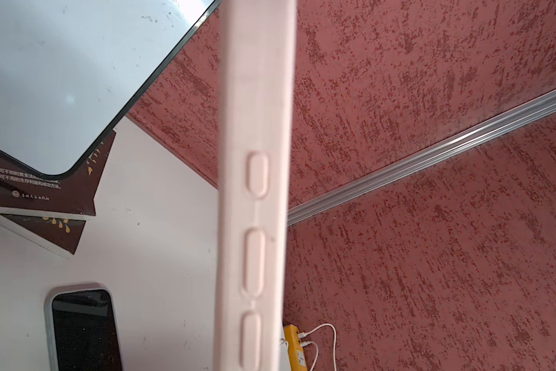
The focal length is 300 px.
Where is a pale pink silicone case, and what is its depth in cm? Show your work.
Location: (258, 9)
Edge pixels: (219, 223), (285, 225)
Size in pixels = √((285 - 219)² + (225 - 223)²) = 66 px
True size ≈ 1.1 cm
Distance = focal length · true size / size in pixels = 300 · 1.1 / 66 = 5.0 cm
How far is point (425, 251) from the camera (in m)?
0.744
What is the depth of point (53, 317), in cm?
29.8
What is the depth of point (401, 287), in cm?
74.4
